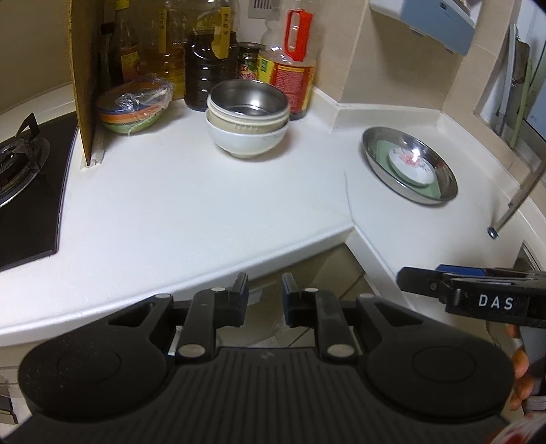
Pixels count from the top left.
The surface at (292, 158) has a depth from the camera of 40.4 cm.
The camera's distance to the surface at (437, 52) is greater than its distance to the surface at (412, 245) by 11.2 cm.
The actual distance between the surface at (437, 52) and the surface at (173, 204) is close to 69.0 cm.
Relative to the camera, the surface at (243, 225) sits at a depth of 30.5 cm.
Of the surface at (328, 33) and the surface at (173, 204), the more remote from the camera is the surface at (328, 33).
